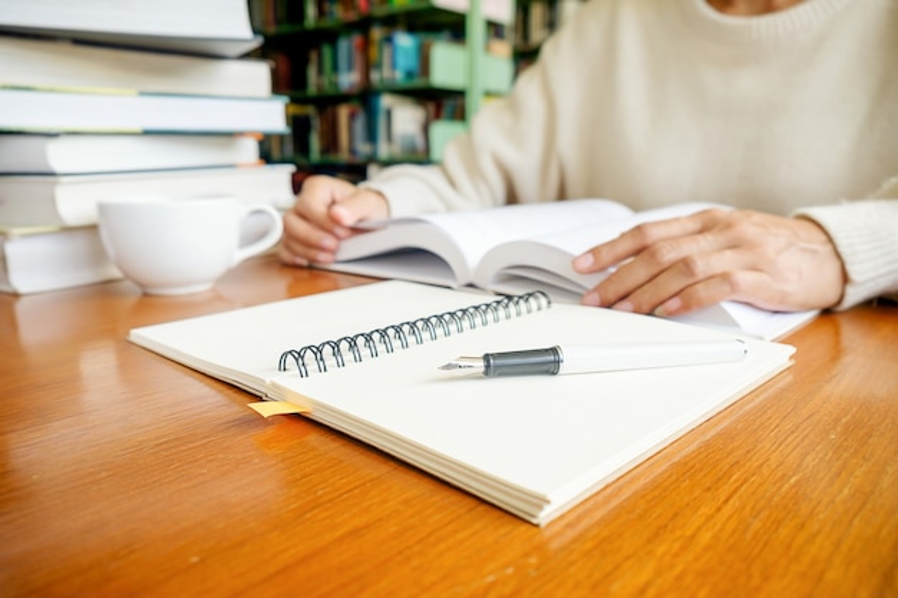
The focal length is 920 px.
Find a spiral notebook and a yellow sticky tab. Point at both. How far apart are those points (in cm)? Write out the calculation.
Spiral notebook: pixel (468, 413), depth ≈ 33.5 cm
Yellow sticky tab: pixel (277, 407), depth ≈ 35.1 cm
Difference across the image ≈ 7.3 cm
Depth difference = 35.1 - 33.5 = 1.6 cm
Distance = √(difference across the image² + depth difference²) = √(7.3² + 1.6²) = 7.5 cm
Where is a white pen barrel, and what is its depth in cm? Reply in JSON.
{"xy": [649, 354], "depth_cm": 38.1}
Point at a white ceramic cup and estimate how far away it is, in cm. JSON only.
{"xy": [182, 238], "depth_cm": 55.2}
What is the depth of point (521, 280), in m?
0.569
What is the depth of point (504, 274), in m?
0.567
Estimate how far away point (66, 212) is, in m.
0.591
